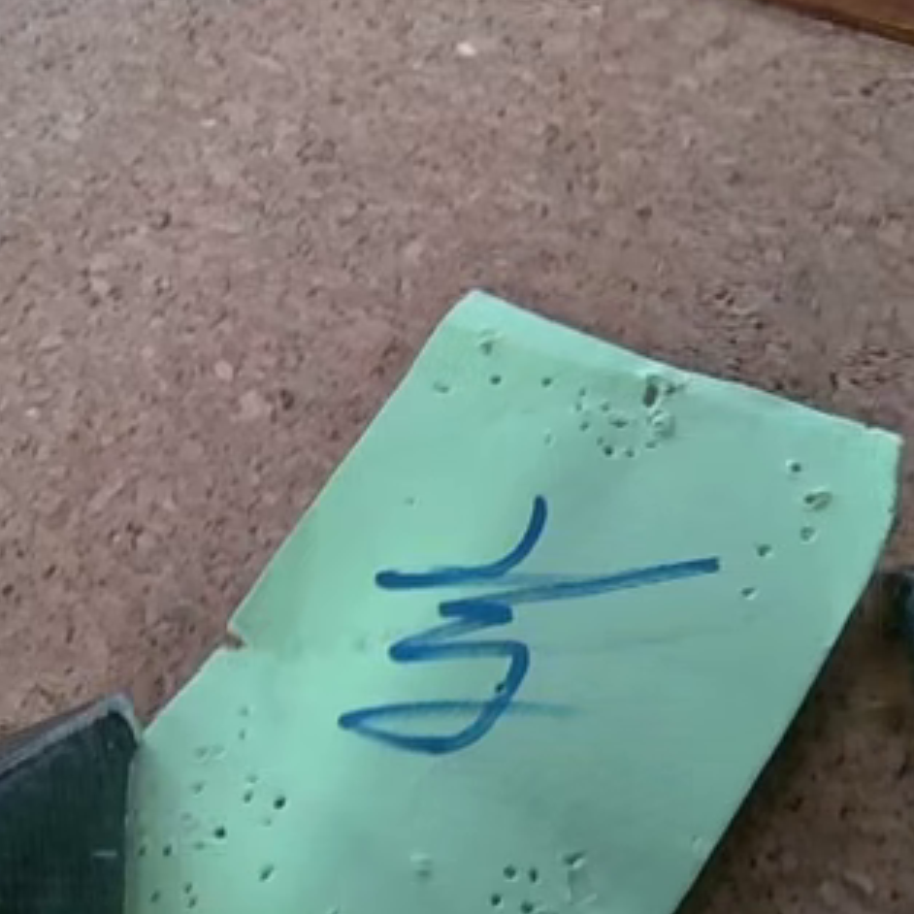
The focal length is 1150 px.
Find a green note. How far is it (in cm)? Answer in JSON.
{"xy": [513, 679], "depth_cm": 10.9}
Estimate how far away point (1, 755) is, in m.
0.086
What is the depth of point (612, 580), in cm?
11.1
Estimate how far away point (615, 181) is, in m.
0.136
